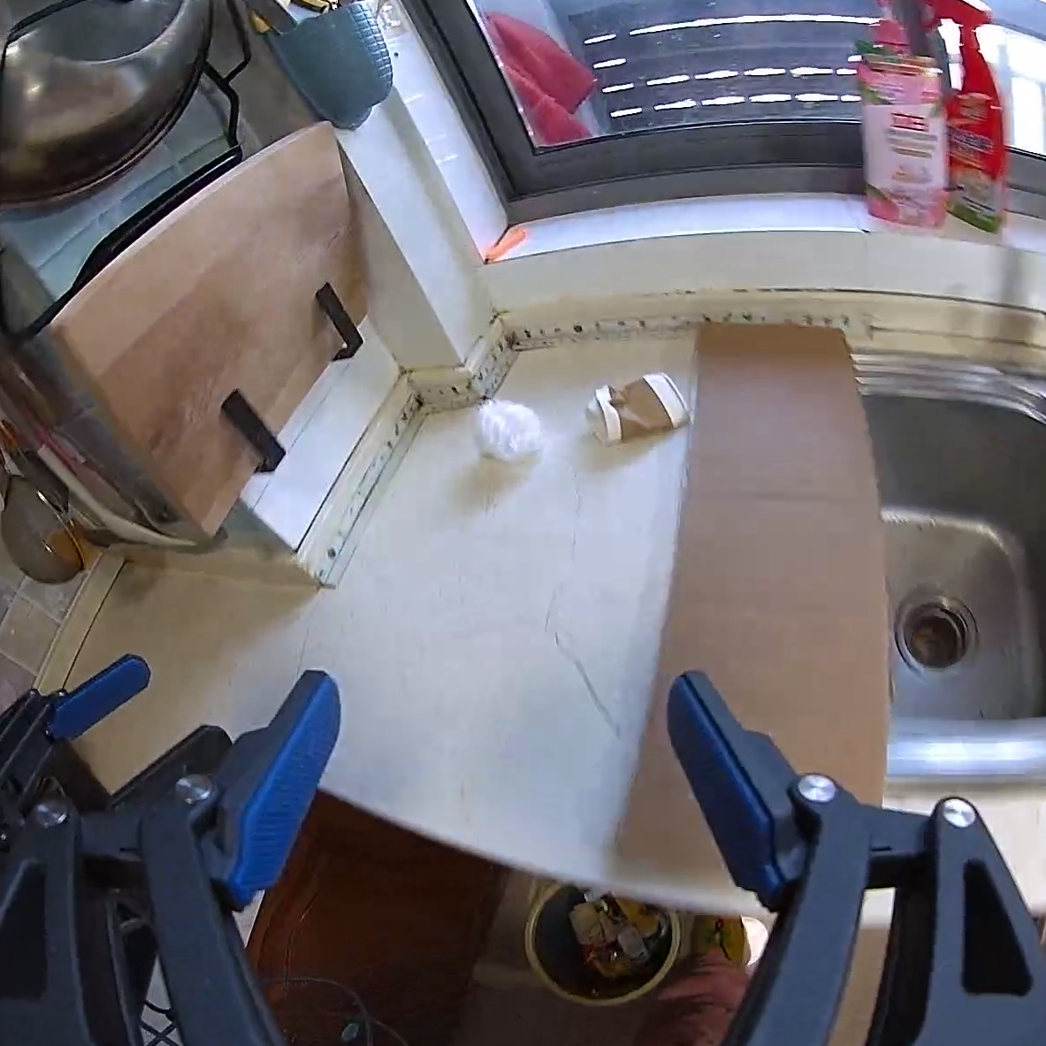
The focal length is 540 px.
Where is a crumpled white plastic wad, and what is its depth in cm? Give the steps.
Location: (508, 431)
Opposite edges: (477, 431), (544, 431)
Size in the image = 544 - 477 = 67 px
True size ≈ 6.2 cm
Distance from the camera = focal length × true size / size in the image = 540 × 6.2 / 67 = 50.0 cm
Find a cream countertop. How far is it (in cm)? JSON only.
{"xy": [484, 598], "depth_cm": 44.2}
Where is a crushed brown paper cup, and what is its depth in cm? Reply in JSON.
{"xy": [637, 408], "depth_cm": 48.2}
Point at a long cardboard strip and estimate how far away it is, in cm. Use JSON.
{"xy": [776, 545], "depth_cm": 36.2}
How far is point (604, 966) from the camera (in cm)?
70.4
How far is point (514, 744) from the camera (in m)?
0.358
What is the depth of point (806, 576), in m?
0.338
